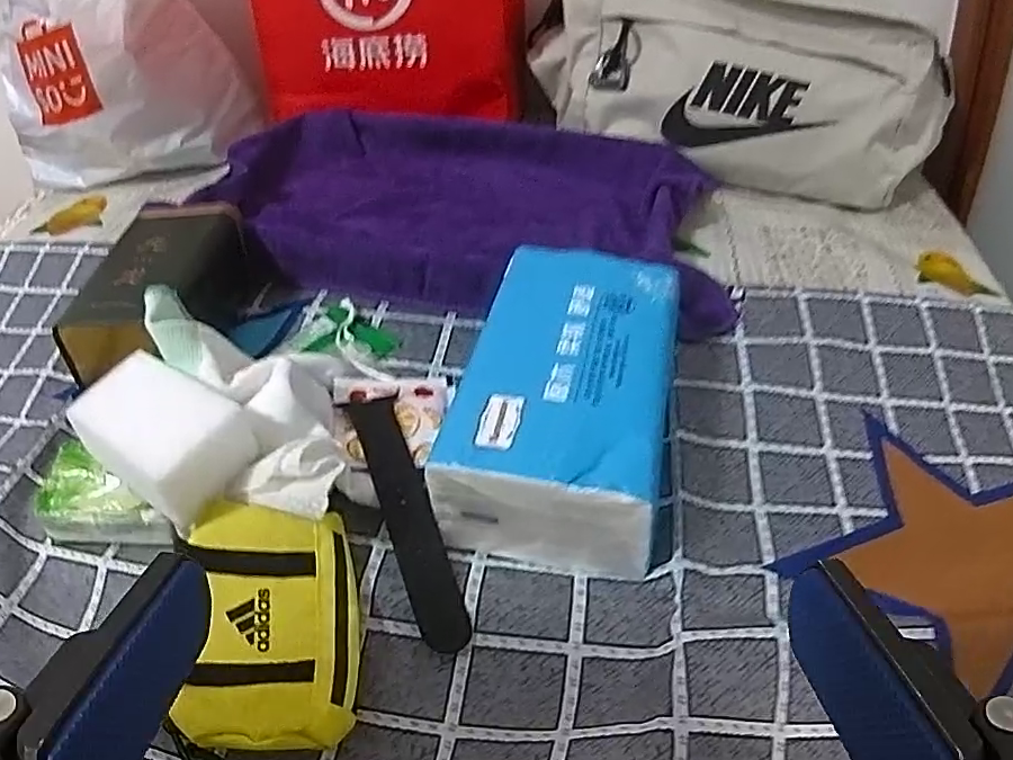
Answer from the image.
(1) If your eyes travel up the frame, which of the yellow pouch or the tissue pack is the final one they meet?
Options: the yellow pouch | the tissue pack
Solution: the tissue pack
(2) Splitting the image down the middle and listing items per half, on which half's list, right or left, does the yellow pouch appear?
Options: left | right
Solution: left
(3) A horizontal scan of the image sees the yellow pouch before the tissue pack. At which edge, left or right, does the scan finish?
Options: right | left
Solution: right
